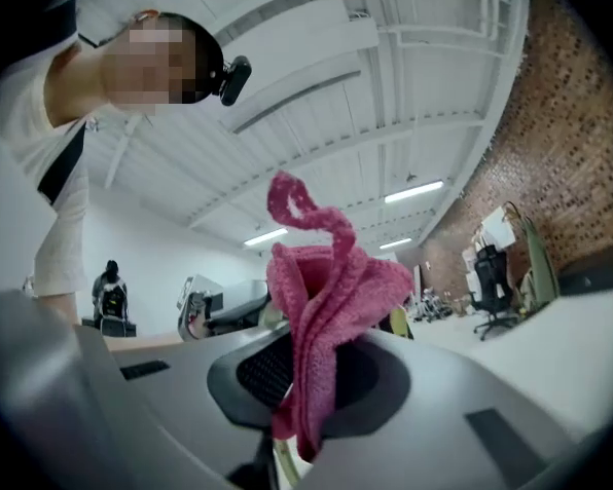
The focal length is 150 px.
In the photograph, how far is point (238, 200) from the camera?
102.37 inches

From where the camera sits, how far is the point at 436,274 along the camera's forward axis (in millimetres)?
4434

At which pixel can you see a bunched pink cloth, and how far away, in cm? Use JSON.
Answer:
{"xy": [321, 309], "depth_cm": 6.9}

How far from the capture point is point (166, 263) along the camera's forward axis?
240.9 centimetres

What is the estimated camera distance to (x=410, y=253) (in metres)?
5.517

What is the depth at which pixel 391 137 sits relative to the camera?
65.01 inches

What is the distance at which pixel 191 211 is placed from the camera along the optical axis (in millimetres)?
2789

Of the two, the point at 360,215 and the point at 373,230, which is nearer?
the point at 360,215

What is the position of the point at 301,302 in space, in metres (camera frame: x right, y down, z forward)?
(-0.002, 0.029, 0.074)

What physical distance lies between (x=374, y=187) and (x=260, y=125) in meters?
2.392

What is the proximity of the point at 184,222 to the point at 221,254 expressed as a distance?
1221 millimetres

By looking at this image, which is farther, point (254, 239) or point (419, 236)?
point (419, 236)

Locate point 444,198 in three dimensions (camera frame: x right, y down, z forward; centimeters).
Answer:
(346.6, -115.8, 302.3)

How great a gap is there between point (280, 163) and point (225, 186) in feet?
3.416

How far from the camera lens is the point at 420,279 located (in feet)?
18.578

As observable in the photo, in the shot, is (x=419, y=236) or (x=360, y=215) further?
(x=419, y=236)

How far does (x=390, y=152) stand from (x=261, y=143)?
1967mm

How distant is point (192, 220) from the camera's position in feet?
9.679
